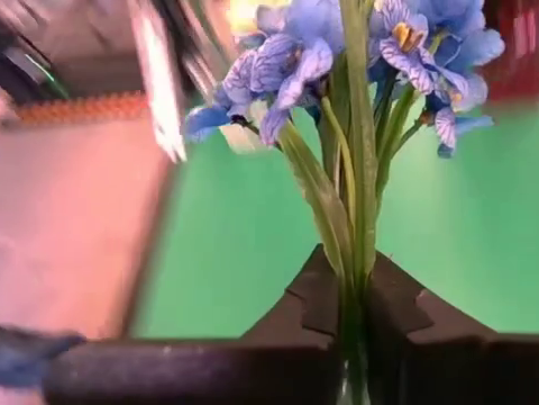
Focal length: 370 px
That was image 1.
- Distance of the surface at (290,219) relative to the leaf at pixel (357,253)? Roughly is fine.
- 237mm.
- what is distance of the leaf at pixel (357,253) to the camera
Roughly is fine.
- 93mm.
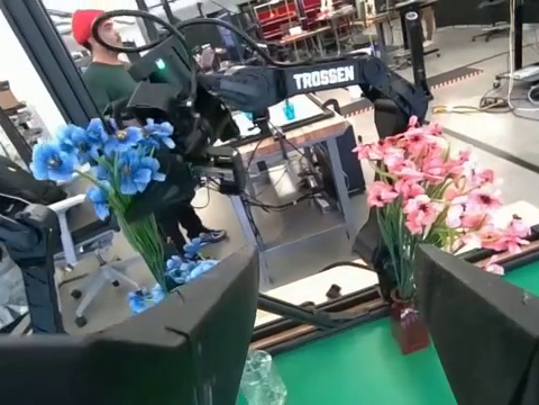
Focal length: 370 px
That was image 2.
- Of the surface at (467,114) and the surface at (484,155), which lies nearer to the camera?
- The surface at (484,155).
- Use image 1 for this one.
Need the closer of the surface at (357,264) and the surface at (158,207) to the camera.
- The surface at (357,264).
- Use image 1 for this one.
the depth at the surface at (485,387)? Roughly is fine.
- 36mm.
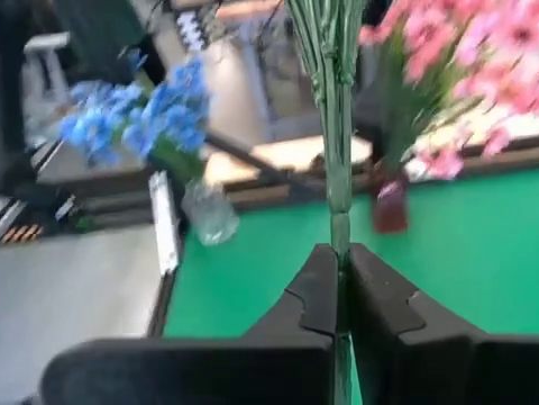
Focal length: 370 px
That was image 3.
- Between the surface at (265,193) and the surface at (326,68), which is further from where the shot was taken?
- The surface at (265,193).
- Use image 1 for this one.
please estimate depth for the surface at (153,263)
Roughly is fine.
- 341mm.
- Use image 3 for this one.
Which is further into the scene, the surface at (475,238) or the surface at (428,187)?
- The surface at (428,187).
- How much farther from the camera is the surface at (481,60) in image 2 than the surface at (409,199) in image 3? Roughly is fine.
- 4037mm.
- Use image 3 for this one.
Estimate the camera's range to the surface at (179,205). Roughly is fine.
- 646mm.
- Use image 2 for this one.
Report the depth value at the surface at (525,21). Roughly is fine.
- 3296mm.
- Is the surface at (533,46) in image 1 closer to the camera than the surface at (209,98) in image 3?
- Yes.
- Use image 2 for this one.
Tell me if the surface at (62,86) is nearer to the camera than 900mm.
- Yes.
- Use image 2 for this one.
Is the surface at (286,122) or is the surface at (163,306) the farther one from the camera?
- The surface at (286,122).
